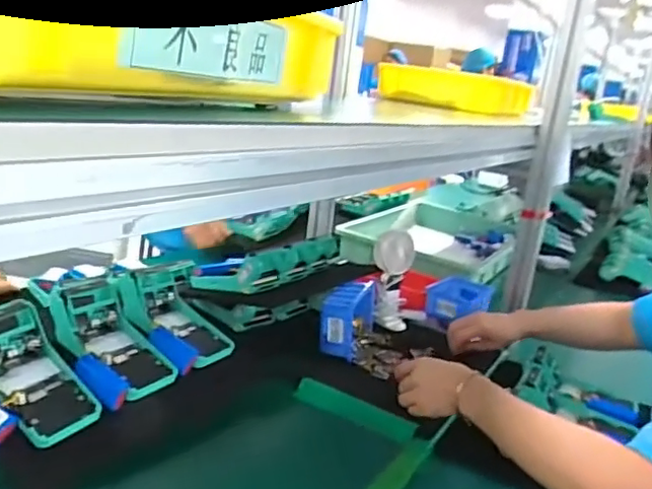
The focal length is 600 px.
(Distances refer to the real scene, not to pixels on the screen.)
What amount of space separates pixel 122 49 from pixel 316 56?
0.244 metres

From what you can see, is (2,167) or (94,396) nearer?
(2,167)

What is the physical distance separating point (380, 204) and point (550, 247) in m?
0.585

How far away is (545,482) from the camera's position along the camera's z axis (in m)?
0.657

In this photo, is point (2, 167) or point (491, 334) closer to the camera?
point (2, 167)

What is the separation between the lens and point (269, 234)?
4.749 ft

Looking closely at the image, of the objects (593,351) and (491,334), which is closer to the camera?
(491,334)

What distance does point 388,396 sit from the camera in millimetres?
872

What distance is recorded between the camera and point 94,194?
284mm

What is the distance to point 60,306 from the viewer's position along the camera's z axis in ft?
2.437

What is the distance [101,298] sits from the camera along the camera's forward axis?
793 millimetres

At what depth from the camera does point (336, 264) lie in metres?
1.473

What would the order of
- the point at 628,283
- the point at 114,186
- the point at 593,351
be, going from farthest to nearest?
the point at 628,283, the point at 593,351, the point at 114,186

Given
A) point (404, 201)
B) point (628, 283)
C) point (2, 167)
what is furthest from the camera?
point (404, 201)

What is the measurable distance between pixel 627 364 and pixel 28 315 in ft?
3.021

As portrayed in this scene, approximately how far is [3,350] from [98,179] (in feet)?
1.601

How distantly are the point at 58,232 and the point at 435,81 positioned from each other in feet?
3.598

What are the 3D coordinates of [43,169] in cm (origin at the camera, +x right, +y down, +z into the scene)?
(-12.3, -3.2, 26.4)

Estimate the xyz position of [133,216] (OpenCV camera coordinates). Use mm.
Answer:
(-96, -14, 303)

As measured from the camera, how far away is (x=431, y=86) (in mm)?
1274

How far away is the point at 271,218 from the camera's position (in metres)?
1.438

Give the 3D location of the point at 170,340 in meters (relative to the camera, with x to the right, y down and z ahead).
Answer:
(-0.202, 0.125, 0.789)

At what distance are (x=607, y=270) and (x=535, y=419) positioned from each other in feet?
3.633
